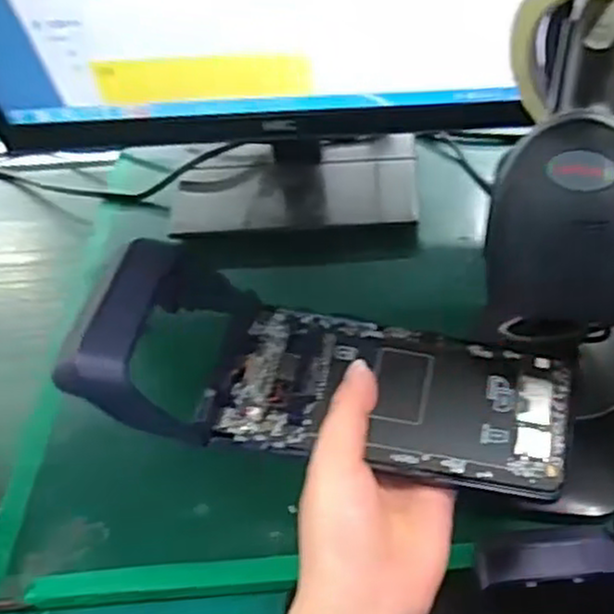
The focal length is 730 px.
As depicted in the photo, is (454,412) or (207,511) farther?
(207,511)

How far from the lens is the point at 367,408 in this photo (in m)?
0.302

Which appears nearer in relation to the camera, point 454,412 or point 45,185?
point 454,412

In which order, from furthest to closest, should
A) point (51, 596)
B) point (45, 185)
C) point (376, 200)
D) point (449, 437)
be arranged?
point (45, 185) → point (376, 200) → point (51, 596) → point (449, 437)

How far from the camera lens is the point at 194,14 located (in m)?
0.585

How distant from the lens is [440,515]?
30.5 centimetres

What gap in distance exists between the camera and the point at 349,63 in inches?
23.20

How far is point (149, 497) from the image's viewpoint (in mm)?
470

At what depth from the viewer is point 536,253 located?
0.298 m

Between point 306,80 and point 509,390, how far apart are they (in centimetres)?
34.5

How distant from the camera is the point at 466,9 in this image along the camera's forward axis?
550 mm

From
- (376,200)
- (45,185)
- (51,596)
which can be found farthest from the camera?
(45,185)

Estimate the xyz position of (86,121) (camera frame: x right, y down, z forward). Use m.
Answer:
(-0.161, -0.133, 0.654)

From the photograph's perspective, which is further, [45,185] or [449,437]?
[45,185]

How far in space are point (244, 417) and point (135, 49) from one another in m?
0.364

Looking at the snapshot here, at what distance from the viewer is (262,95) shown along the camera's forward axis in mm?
603

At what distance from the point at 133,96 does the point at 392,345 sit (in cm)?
35.3

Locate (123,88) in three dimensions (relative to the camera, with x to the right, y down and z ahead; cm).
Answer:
(-12.3, -14.9, 61.0)

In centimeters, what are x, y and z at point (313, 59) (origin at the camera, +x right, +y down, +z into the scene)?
(1.3, -17.4, 59.2)

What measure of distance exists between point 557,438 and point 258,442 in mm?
135

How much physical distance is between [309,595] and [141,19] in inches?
17.45

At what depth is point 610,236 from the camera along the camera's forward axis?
0.282 metres

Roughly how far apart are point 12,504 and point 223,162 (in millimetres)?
357
